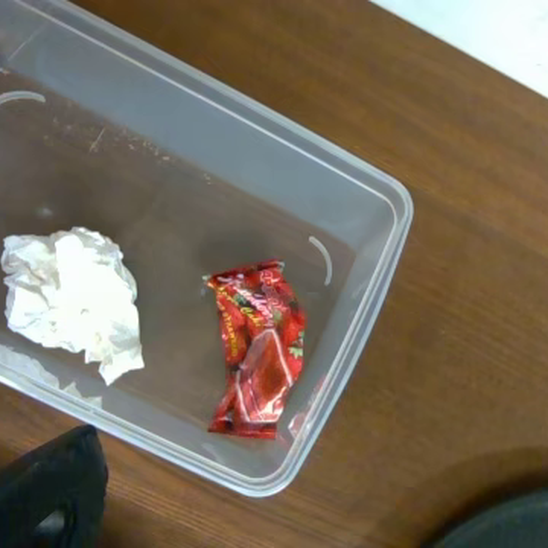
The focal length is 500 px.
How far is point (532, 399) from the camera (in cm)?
37.8
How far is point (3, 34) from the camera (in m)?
0.33
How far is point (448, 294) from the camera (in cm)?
38.5
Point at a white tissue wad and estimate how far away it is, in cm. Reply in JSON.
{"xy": [70, 311], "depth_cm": 29.8}
